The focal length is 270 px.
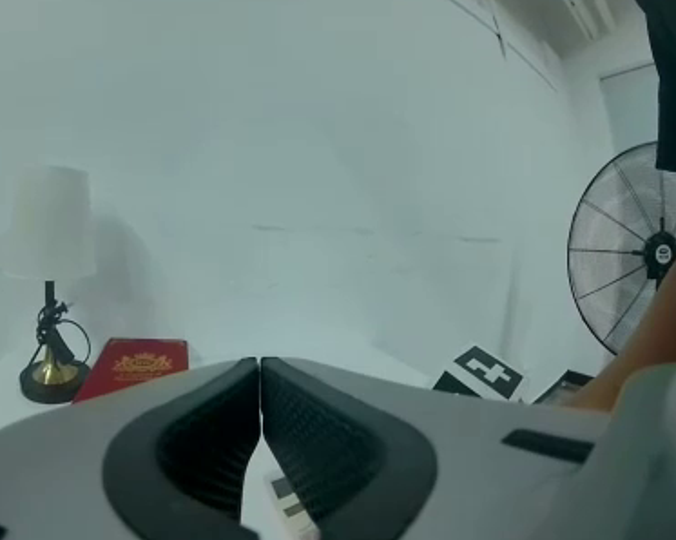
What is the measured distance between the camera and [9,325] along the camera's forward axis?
30.3 centimetres

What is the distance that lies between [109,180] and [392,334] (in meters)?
0.835

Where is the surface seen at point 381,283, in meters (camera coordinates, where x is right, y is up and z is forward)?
(0.122, -0.038, 0.797)

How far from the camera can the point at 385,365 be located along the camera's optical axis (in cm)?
70.1

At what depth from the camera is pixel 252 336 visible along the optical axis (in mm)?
608

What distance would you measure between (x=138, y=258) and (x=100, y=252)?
8.1cm

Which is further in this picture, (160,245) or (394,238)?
(394,238)

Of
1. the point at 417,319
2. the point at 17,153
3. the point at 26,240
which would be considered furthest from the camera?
the point at 417,319

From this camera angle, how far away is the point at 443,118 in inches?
35.67

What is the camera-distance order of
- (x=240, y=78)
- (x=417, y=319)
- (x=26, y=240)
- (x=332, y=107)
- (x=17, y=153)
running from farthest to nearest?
(x=417, y=319) → (x=332, y=107) → (x=240, y=78) → (x=17, y=153) → (x=26, y=240)

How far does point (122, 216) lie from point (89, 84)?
314 millimetres

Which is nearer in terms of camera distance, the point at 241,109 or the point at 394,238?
the point at 241,109

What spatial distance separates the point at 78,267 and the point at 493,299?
133.5 cm

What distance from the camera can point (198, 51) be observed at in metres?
0.452

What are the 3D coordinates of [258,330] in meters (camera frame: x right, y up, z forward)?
(-0.177, -0.144, 0.613)

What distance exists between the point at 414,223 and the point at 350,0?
759mm

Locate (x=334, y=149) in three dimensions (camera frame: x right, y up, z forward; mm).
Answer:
(2, 308, 673)

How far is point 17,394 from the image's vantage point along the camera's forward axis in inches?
9.67

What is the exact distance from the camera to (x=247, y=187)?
560 mm

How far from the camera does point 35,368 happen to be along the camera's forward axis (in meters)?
0.278

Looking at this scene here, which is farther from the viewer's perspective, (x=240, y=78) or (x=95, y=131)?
(x=240, y=78)

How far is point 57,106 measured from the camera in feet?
0.980

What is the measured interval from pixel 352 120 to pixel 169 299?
65.2cm
